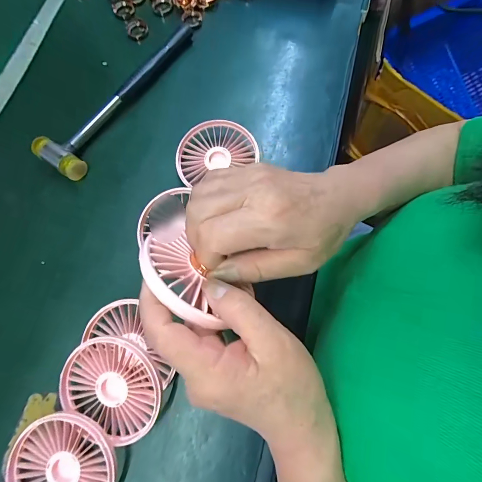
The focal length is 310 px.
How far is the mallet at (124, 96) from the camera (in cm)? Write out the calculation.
Edges: (33, 154), (193, 30)
Actual size ≈ 24.1 cm
Apparent size = √((193 - 33)² + (154 - 30)²) = 202 px
Distance = focal length × actual size / apparent size = 310 × 24.1 / 202 = 37.0 cm
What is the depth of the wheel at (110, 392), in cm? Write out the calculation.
Edges: (112, 337), (113, 445)
Actual size ≈ 9.2 cm
Apparent size = √((113 - 112)² + (445 - 337)²) = 108 px
Distance = focal length × actual size / apparent size = 310 × 9.2 / 108 = 26.4 cm
